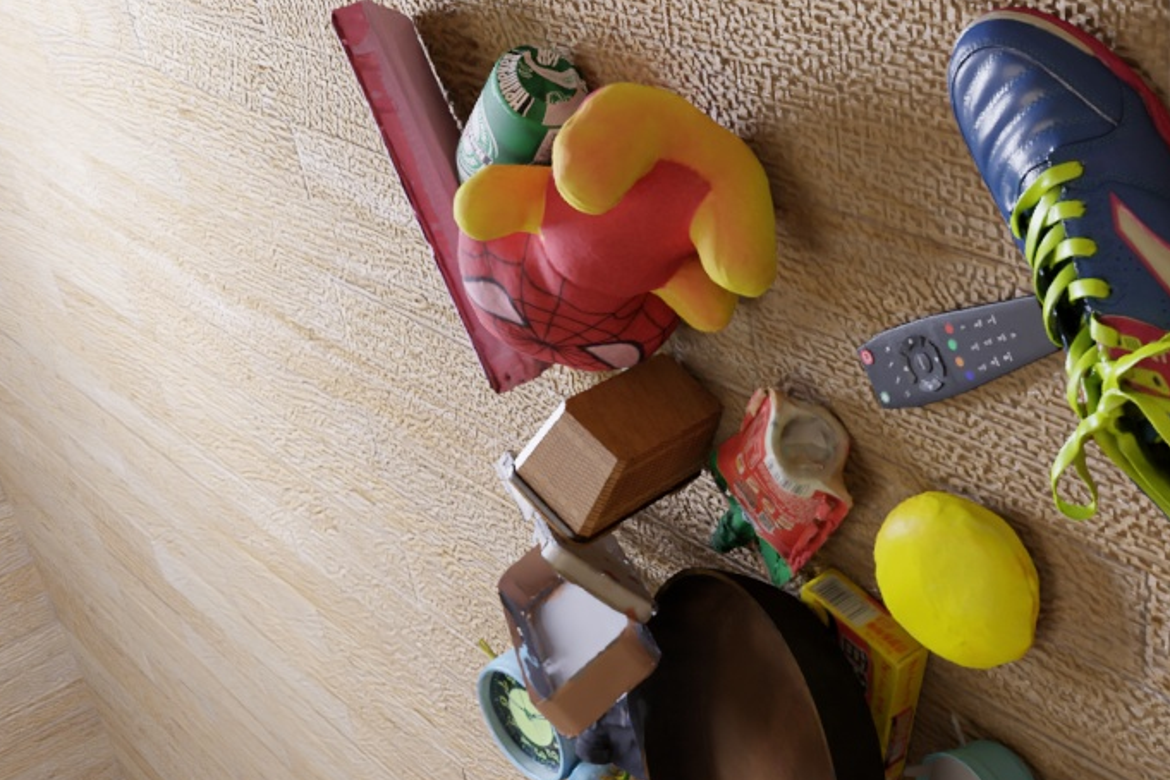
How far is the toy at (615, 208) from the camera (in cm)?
80.0
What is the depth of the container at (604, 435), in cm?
86.9
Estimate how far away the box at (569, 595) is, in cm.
94.8
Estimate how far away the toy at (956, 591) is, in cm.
75.3
